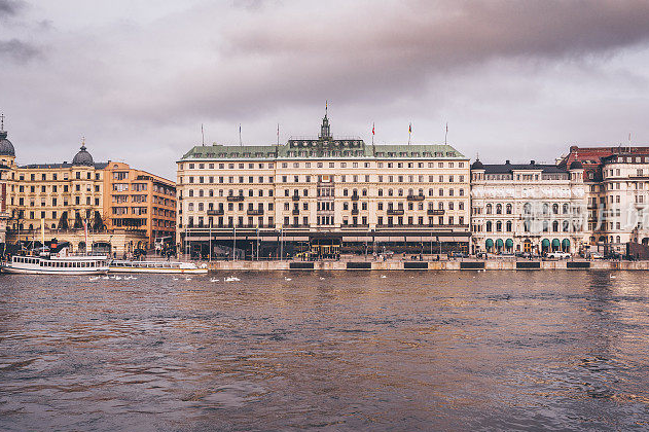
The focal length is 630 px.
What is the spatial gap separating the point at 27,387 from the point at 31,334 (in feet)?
51.2

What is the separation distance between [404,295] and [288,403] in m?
45.0

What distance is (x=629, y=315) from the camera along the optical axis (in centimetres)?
5166

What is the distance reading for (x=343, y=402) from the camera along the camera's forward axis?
81.2 ft

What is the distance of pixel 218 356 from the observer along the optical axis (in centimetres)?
3428

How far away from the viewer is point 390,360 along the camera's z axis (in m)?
32.7

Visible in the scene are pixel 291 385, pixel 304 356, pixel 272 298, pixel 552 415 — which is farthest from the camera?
pixel 272 298

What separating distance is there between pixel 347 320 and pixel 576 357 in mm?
18798

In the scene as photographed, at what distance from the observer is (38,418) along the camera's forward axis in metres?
23.0

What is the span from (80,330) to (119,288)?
37.6 m

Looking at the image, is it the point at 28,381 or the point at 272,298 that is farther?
the point at 272,298

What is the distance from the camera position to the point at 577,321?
4785 centimetres

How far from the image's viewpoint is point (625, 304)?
59386mm

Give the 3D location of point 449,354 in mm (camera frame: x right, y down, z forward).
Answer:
(6876, 7586, 34317)

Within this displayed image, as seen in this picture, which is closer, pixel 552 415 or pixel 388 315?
pixel 552 415

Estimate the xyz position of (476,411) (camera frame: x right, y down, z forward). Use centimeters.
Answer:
(570, 734, 2344)

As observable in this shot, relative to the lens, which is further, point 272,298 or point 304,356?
point 272,298

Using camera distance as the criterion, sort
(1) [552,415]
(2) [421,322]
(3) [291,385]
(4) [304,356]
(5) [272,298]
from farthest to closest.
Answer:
(5) [272,298] → (2) [421,322] → (4) [304,356] → (3) [291,385] → (1) [552,415]

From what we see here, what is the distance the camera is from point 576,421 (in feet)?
73.4

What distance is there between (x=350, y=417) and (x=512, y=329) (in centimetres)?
2367

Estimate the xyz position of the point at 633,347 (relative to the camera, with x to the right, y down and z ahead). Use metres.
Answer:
(18.33, 7.80, 36.94)

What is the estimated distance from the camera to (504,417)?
22.8 metres

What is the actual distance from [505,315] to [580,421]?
95.4 ft
